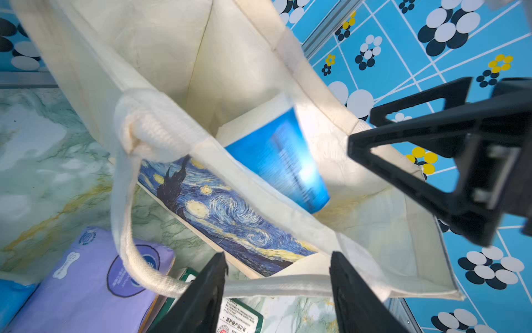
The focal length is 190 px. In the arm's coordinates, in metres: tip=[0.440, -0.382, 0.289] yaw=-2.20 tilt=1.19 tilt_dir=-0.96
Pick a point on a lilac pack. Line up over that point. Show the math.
Lilac pack: pixel (87, 297)
Spot straight below the gripper: (161, 281)
Offset right in the image ≈ -0.070 m
Offset up in the image ≈ -0.015 m
Image right, in the arm's axes = (cos(yaw), sin(yaw)) = (cos(-2.20), sin(-2.20)) = (-0.589, -0.808)
Image up, in the arm's axes = (-sin(yaw), cos(yaw)) = (0.808, -0.589)
Move = offset right × image right + offset up × image up = -0.070 × (-0.589, -0.808) + (-0.015) × (0.808, -0.589) = (0.029, 0.065) m
Target = tip + move = (0.440, -0.382) + (0.029, 0.065) = (0.469, -0.317) m
Distance to move = √(0.029² + 0.065²) = 0.071 m
Lined up already (within 0.02 m)? 0.071 ≥ 0.02, so no
